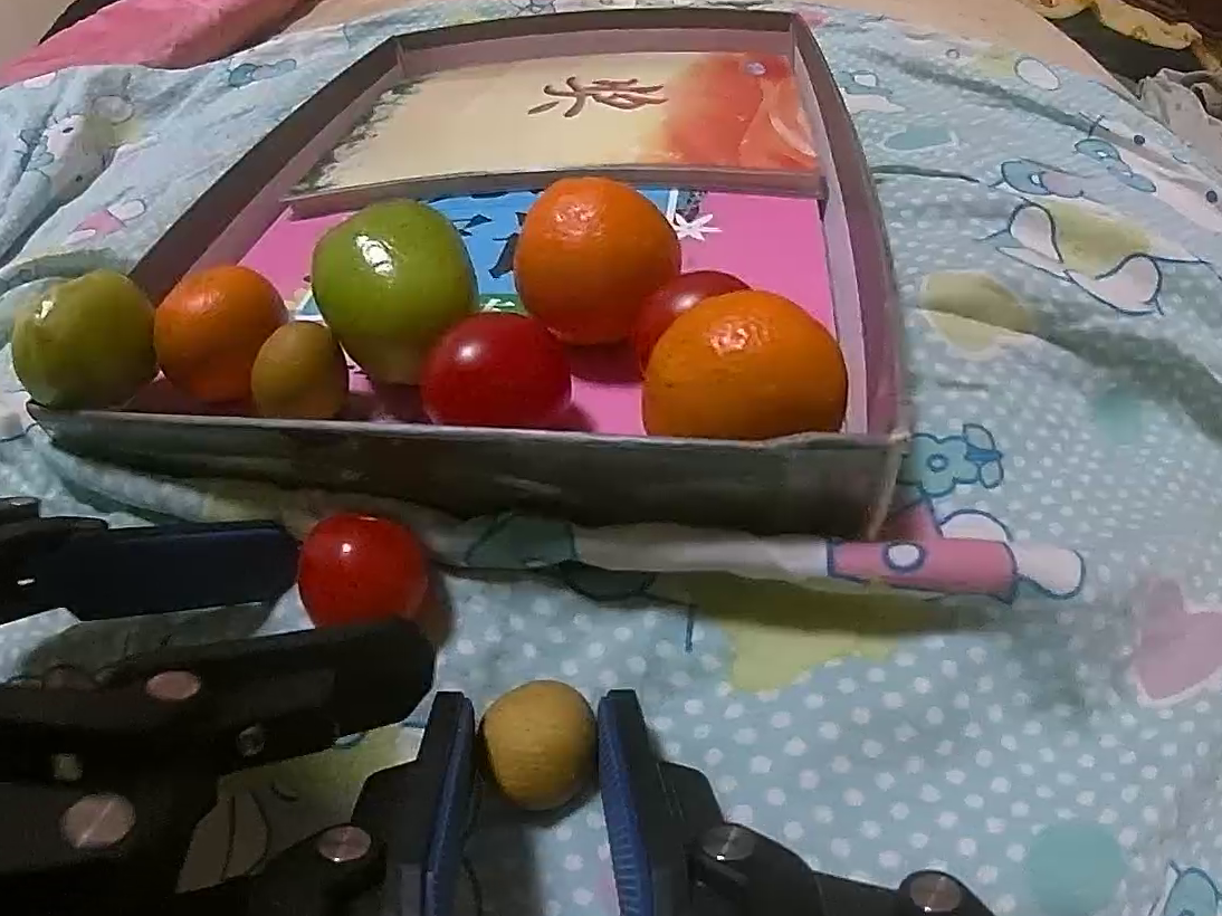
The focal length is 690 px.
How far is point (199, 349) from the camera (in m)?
0.158
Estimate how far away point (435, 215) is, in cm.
15.2
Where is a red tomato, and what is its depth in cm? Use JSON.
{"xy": [500, 370], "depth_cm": 13.1}
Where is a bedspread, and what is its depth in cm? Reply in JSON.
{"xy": [1003, 733], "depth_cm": 10.4}
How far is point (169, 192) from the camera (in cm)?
28.1
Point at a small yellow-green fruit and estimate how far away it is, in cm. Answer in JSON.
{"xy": [302, 370], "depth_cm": 15.1}
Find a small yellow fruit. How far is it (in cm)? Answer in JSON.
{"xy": [537, 728], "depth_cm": 11.2}
